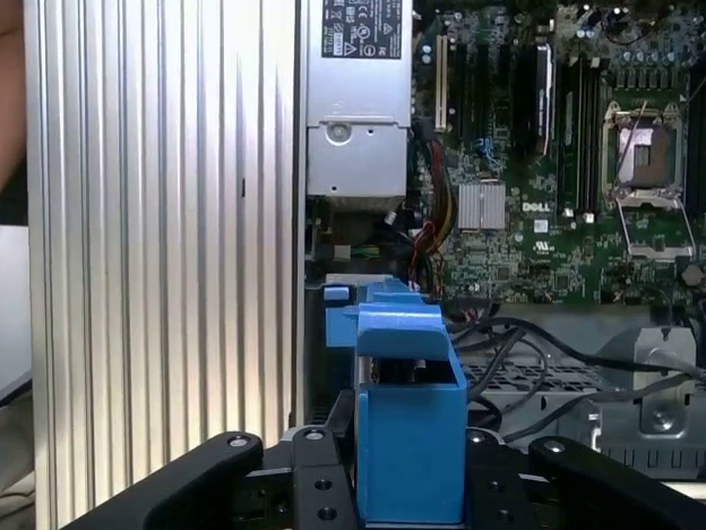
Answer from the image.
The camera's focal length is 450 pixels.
Prompt: Which is the far one, the surface at (505,244) or the surface at (449,195)?
Response: surface at (505,244)

Prompt: Which is the far one, the surface at (309,476) or the surface at (246,124)?
Response: surface at (246,124)

Prompt: In the actual world, the surface at (466,78) is how far from the surface at (505,244) in cm? Digits only.
Response: 16.1

